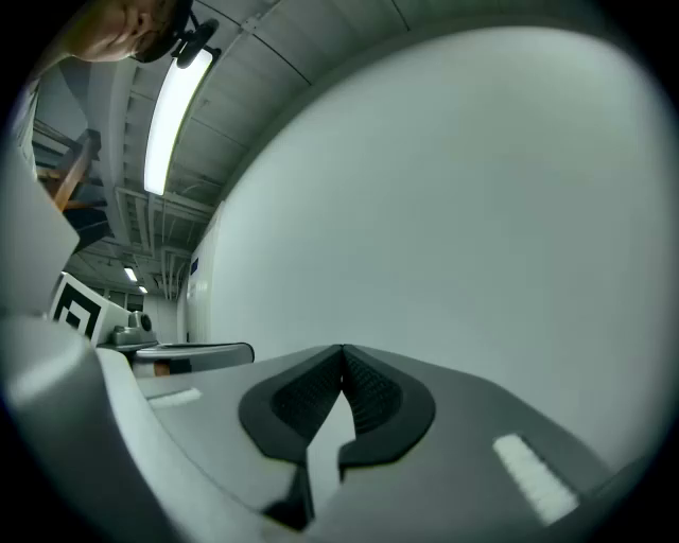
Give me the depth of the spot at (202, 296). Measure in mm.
883 mm from the camera.
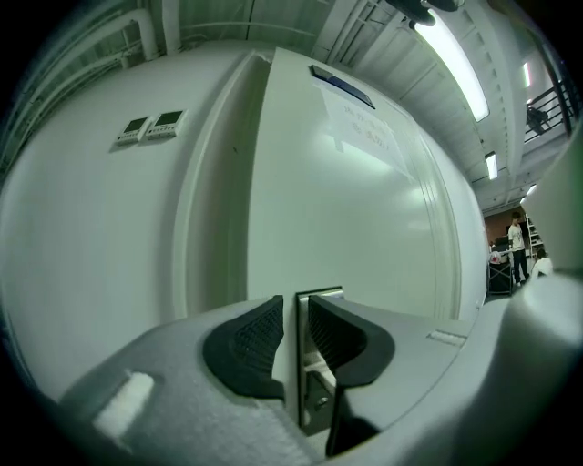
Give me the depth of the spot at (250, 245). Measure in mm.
142 mm from the camera.
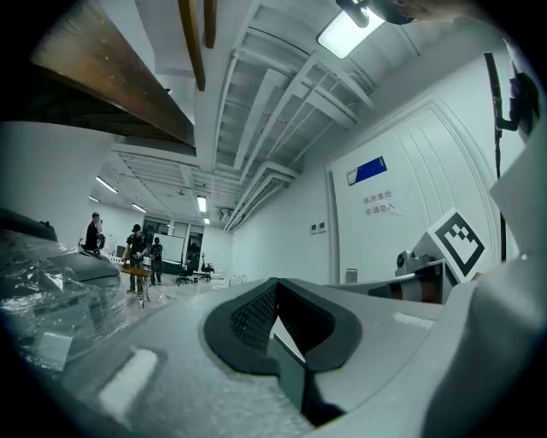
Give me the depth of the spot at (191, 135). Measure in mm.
1006 mm from the camera.
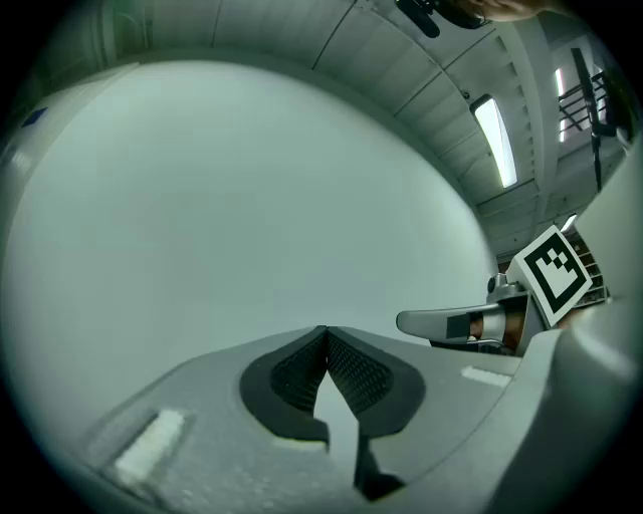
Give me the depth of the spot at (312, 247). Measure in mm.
299 mm from the camera.
